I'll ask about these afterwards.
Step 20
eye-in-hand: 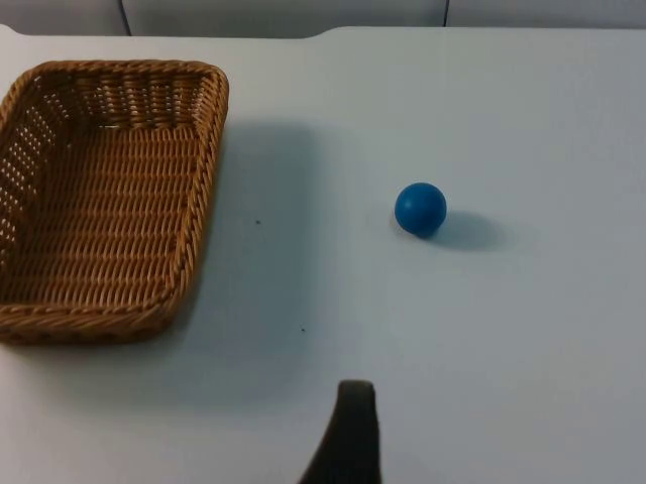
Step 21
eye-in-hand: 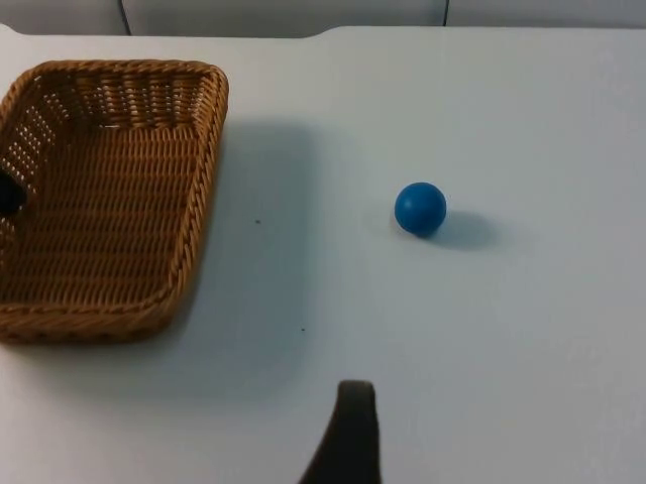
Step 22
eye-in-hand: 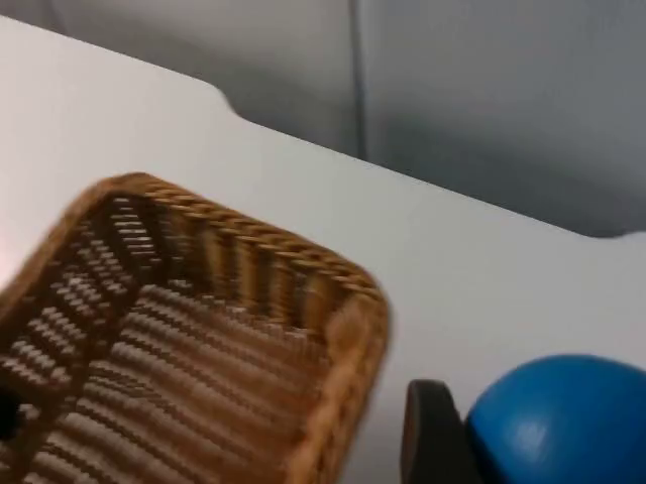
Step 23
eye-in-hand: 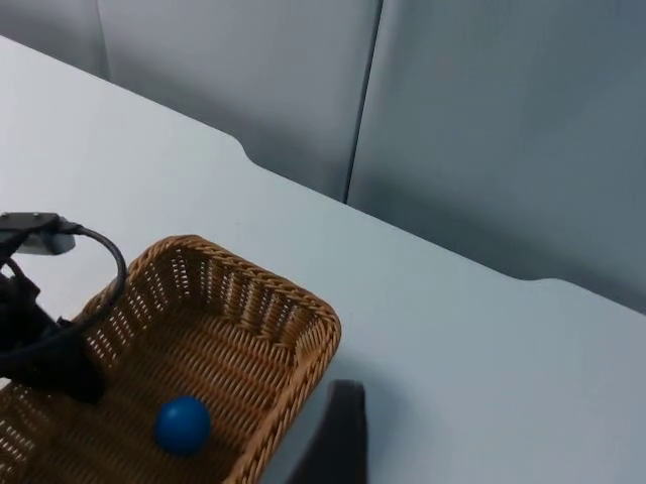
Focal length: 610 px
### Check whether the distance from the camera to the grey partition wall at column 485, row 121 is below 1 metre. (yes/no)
yes

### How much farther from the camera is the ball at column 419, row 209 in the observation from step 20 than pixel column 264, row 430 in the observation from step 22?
0.066 metres

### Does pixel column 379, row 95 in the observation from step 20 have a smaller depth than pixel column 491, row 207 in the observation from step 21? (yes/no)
no

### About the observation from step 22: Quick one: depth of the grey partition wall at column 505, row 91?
0.514 metres

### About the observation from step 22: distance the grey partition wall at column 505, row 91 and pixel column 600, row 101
0.073 metres

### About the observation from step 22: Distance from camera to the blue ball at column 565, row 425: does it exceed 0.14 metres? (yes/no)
no

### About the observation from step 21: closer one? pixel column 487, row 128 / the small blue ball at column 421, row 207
the small blue ball at column 421, row 207

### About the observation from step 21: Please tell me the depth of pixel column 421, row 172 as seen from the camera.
0.576 metres

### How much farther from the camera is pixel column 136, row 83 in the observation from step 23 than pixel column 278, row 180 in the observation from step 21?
0.313 metres

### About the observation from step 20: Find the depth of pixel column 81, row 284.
0.485 metres

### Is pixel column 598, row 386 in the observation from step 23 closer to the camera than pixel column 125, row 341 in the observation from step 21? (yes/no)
no

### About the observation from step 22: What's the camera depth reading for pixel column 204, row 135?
0.585 metres

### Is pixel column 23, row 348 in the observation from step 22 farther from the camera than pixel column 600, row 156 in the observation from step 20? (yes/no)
no

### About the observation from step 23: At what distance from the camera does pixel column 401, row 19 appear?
0.605 metres

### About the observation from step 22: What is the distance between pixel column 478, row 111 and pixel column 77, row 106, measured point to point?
0.385 metres

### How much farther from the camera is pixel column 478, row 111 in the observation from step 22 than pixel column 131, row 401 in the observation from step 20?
0.116 metres

